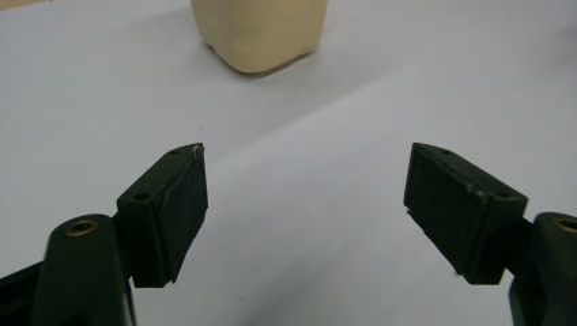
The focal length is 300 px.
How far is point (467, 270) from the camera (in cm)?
7.7
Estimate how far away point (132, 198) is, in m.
0.069
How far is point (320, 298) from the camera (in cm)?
13.8
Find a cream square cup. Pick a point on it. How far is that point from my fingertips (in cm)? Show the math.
Where the fingertips would meet: at (314, 168), depth ≈ 11.2 cm
Cream square cup: at (259, 31), depth ≈ 19.3 cm
Forward = object depth − fingertip depth = 19.3 − 11.2 = 8.1 cm
Right of the fingertips ≈ -2.9 cm
Down from the fingertips ≈ -8.8 cm
Total distance = √(forward² + right² + down²) = √(8.1² + (-2.9)² + (-8.8)²) = 12.3 cm
